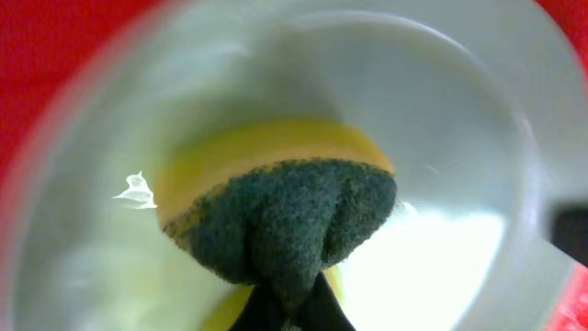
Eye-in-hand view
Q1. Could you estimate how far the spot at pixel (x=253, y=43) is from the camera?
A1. about 82mm

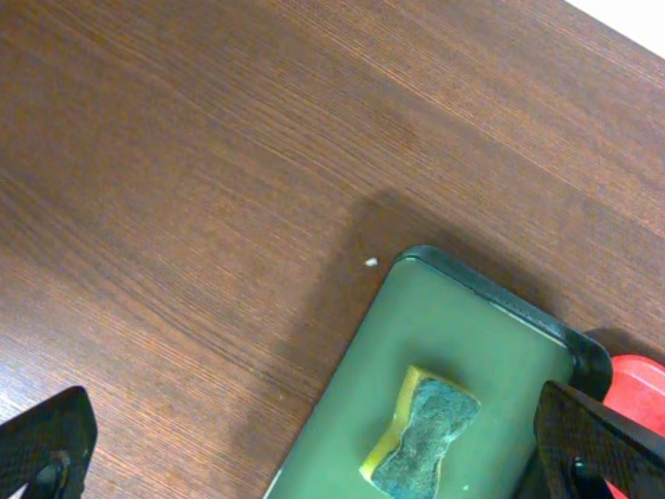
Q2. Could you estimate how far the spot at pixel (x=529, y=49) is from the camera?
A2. about 400mm

